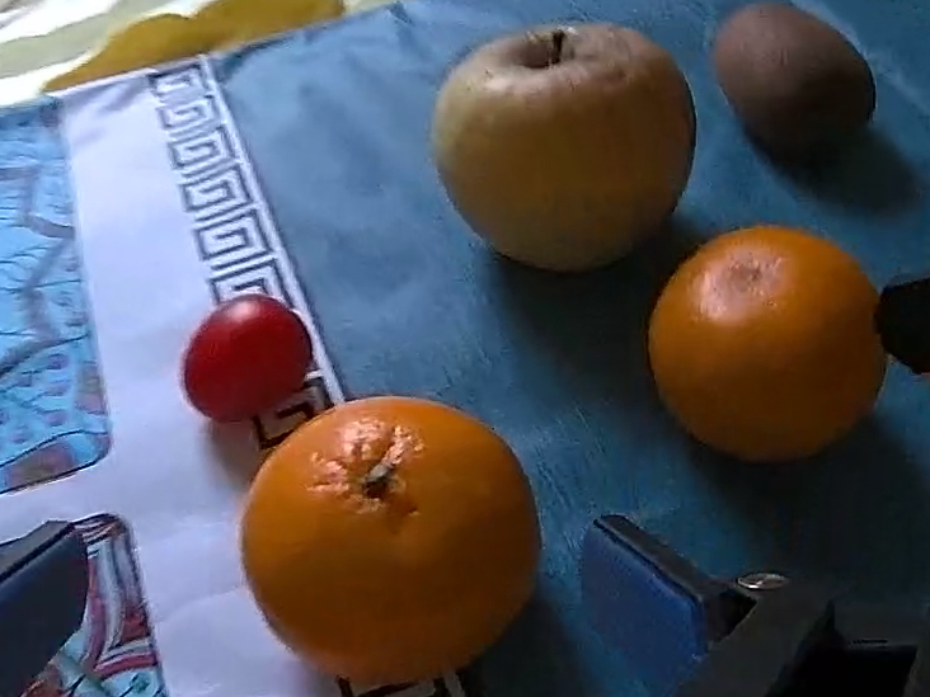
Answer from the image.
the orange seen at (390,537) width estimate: 6 cm.
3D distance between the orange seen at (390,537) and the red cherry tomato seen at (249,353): 8 cm.
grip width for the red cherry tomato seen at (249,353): 3 cm.
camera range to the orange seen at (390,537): 17 cm.
